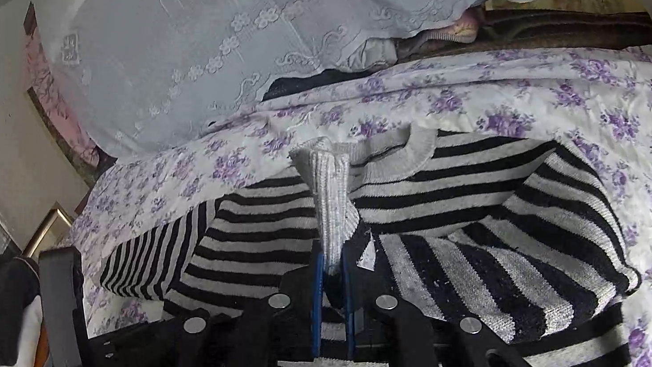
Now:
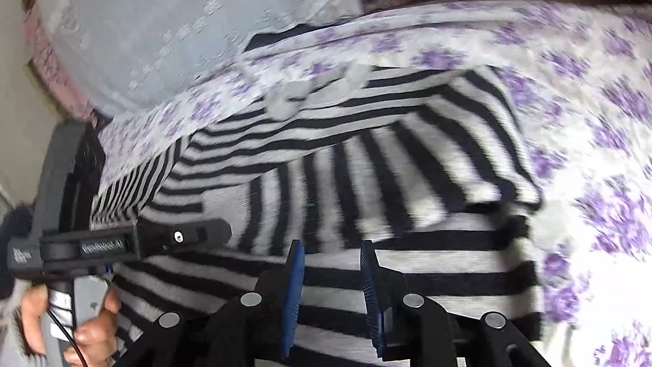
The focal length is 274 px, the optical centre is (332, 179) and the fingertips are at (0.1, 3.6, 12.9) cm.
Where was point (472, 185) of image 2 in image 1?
[599, 288]
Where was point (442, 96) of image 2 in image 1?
[540, 176]
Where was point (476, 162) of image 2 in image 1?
[598, 259]
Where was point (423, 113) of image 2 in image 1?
[524, 195]
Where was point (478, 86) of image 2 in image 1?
[575, 165]
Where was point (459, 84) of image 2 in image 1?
[555, 162]
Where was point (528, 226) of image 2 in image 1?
[621, 311]
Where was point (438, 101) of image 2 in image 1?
[540, 182]
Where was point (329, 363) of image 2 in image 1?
out of view
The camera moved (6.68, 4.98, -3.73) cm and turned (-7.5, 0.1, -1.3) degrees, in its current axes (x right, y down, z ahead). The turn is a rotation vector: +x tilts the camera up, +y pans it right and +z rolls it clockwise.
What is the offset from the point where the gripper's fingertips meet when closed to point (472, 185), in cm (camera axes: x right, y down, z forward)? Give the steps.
In image 1: (599, 288)
Lens distortion: too large to triangulate
Estimated depth ≈ 13.2 cm
Right of the camera ≈ 7.4 cm
Down from the camera ≈ 0.3 cm
From the fingertips = (right, down, depth) - fingertips = (7.4, 0.3, 13.2) - (0.1, 3.6, 12.9) = (7.3, -3.3, 0.3) cm
Would closing now pinch that exact spot? no
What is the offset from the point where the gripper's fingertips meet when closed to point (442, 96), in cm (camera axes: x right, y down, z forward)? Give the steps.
In image 1: (540, 176)
Lens distortion: too large to triangulate
Estimated depth ≈ 21.7 cm
Right of the camera ≈ 9.6 cm
Down from the camera ≈ -7.1 cm
From the fingertips = (right, down, depth) - fingertips = (9.6, -7.1, 21.7) - (0.1, 3.6, 12.9) = (9.5, -10.7, 8.8) cm
Would closing now pinch that exact spot? no
